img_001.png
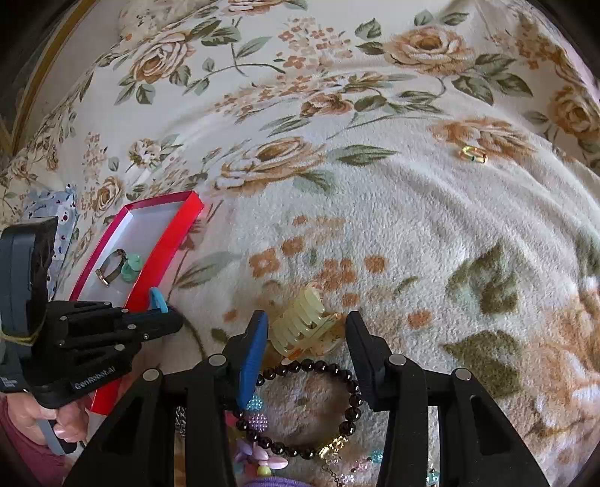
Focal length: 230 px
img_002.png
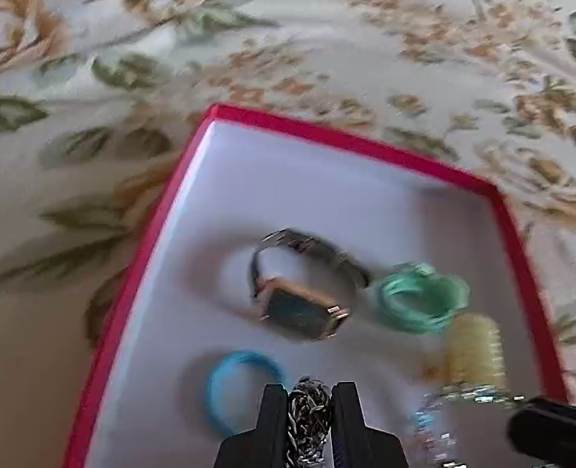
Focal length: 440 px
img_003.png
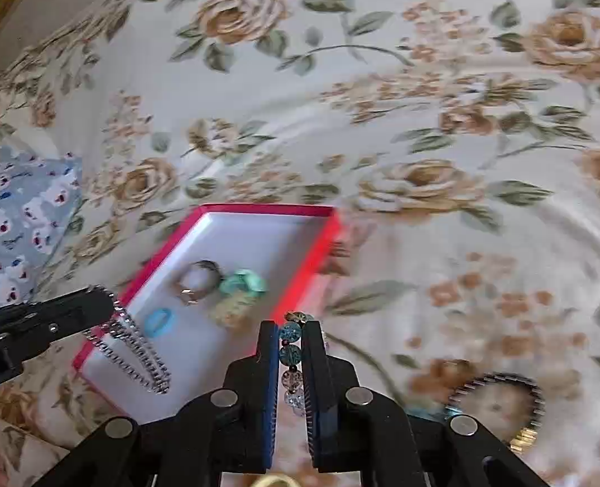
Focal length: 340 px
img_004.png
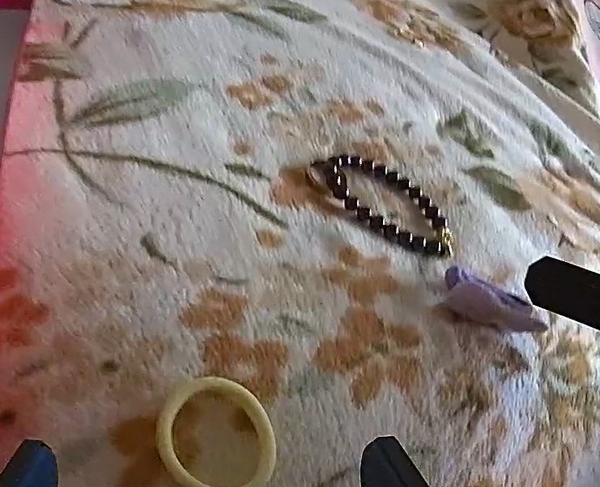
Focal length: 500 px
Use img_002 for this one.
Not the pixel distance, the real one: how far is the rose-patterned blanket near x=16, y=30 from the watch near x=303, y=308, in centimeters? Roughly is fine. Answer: 37
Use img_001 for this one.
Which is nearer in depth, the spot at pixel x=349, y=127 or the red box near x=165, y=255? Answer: red box near x=165, y=255
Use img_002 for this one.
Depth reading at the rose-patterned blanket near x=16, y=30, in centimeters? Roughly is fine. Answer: 33
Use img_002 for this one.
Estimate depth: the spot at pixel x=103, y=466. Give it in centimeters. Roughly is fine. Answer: 14
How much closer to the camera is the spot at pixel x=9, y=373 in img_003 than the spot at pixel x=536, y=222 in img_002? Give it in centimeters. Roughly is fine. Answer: 21
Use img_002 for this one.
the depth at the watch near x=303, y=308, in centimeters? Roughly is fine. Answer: 20
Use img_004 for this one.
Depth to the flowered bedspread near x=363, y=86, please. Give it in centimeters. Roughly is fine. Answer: 34
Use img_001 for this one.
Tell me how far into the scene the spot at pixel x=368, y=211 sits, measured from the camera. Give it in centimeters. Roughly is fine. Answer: 17
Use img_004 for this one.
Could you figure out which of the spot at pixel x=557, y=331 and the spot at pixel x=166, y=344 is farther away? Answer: spot at pixel x=557, y=331
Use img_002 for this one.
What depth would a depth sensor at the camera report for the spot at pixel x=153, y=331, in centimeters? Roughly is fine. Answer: 19
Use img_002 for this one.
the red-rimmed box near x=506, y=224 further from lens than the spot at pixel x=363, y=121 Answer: no
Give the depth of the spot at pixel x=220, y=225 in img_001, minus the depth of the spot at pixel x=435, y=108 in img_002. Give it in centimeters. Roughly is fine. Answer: -17
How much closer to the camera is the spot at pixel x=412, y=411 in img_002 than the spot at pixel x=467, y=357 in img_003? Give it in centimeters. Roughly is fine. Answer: 3
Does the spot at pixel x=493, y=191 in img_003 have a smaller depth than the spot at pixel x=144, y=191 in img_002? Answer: no
